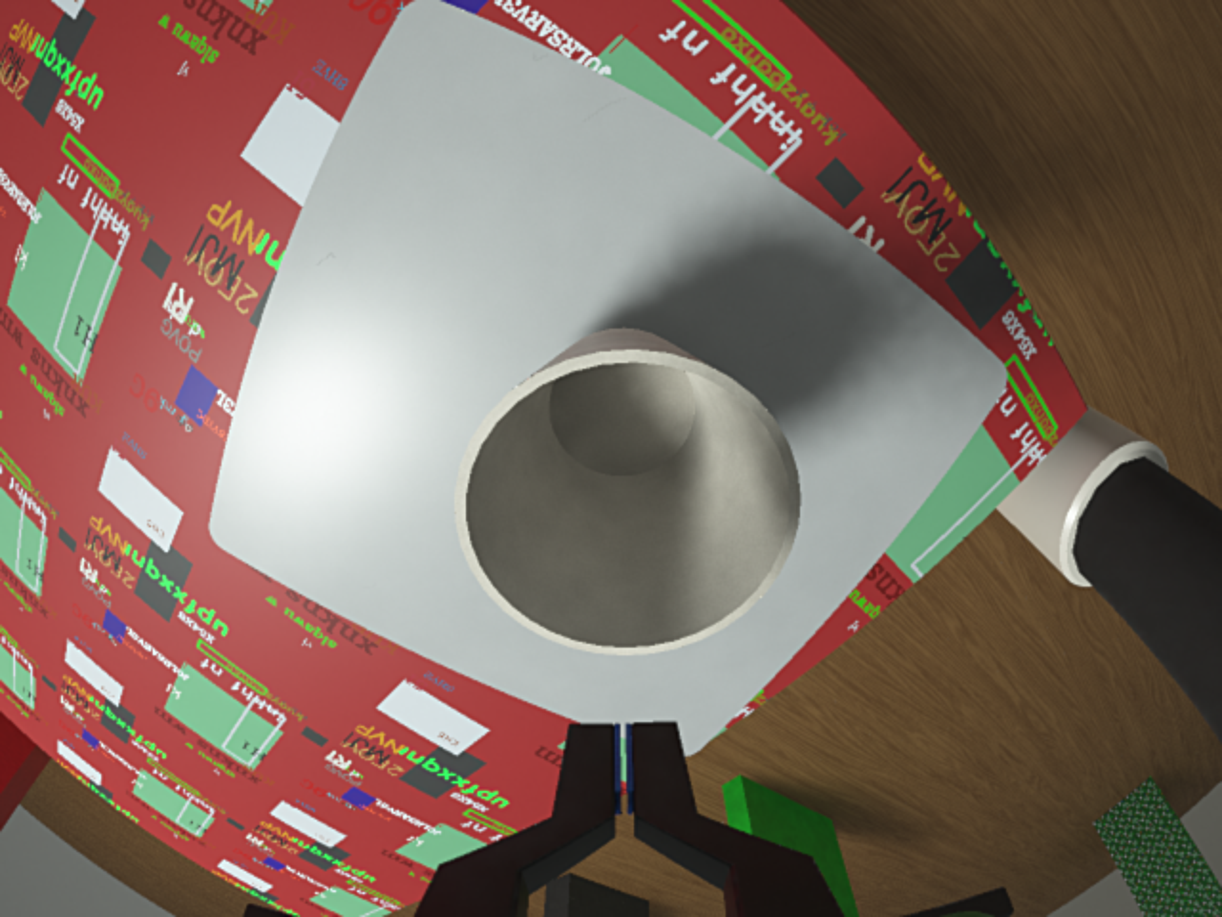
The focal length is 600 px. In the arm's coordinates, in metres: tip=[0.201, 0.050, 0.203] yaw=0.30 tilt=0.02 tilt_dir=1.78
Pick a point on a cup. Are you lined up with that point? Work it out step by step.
Cup: pixel (627, 497)
Spot straight below the gripper: (616, 462)
Error right in the image ≈ 0.004 m
Error up in the image ≈ -0.008 m
Image right, in the arm's axes = (cos(yaw), sin(yaw)) = (cos(0.30), sin(0.30)) = (0.955, 0.296)
Image up, in the arm's axes = (-sin(yaw), cos(yaw)) = (-0.296, 0.955)
Move = error right × image right + error up × image up = 0.004 × (0.955, 0.296) + (-0.008) × (-0.296, 0.955) = (0.006, -0.006) m
Goal = tip + move = (0.201, 0.050) + (0.006, -0.006) = (0.207, 0.044) m
Distance to move = √(0.006² + (-0.006)²) = 0.008 m
Lined up (within 0.02 m)? 0.008 < 0.02, so yes
